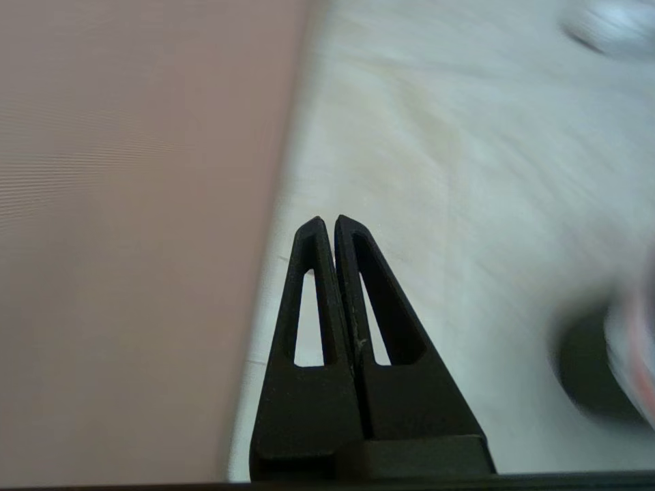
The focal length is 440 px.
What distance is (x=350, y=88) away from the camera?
2.854ft

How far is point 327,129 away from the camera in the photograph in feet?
2.744

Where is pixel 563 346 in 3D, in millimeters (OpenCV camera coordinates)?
(350, 151, 686)

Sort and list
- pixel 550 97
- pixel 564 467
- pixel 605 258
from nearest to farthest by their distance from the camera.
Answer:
pixel 564 467 < pixel 605 258 < pixel 550 97

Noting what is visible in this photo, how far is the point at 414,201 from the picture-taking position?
787 millimetres

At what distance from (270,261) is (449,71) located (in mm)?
517

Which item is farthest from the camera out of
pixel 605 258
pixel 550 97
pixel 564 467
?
pixel 550 97

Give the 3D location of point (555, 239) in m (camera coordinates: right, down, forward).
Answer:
(0.371, -0.010, 0.755)

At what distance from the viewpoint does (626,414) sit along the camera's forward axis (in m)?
0.576

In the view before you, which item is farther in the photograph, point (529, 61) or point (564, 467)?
point (529, 61)

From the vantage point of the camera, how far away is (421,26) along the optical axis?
0.927m

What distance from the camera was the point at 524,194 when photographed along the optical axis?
2.597 ft

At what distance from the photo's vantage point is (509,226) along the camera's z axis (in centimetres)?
76.7

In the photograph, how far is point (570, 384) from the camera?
0.652 meters

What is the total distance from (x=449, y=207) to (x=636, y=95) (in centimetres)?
41.9

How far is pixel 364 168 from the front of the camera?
0.810m

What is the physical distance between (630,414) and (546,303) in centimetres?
19.0

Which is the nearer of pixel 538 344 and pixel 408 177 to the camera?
pixel 538 344

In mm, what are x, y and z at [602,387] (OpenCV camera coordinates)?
(344, 179, 581)

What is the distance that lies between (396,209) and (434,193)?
7.5 centimetres

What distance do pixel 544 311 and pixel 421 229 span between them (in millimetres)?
228

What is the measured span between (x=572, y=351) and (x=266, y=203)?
0.499 meters

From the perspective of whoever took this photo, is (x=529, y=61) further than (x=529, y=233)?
Yes
